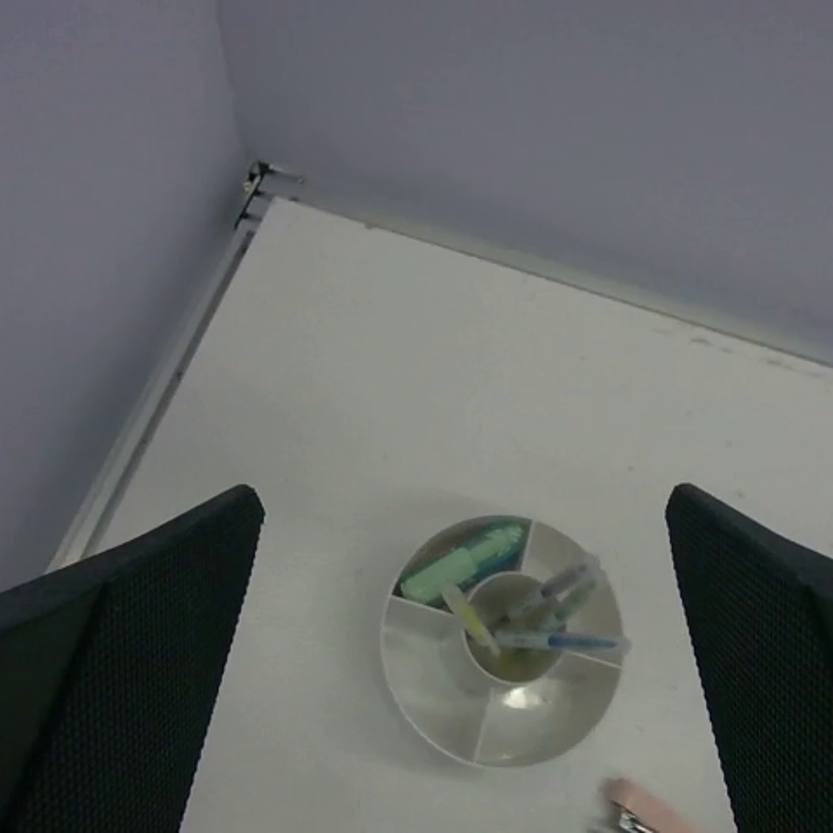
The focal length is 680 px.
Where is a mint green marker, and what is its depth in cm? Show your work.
Location: (500, 542)
Opposite edges: (406, 598), (524, 527)
Span in the image = √((524 − 406)² + (598 − 527)²) = 138 px
Actual span ≈ 8.5 cm
Depth = focal length × actual span ÷ span in the image = 680 × 8.5 ÷ 138 = 41.9 cm
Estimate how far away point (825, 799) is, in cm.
8.5
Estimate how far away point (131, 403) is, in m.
0.524
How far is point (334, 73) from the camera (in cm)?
53.2
